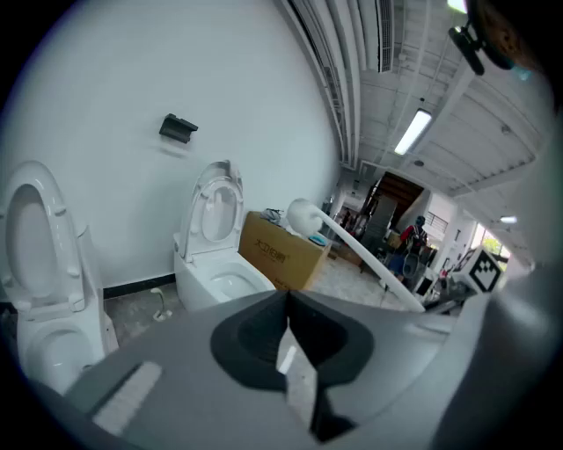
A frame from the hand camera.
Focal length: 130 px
the spot at (366, 126) distance to camera ... 2.06 m.
the spot at (358, 269) distance to camera ... 2.83 m.
the spot at (286, 294) distance to camera ... 0.10 m.
the spot at (280, 231) distance to camera ... 1.14 m.
the spot at (365, 114) distance to camera ... 1.77 m.
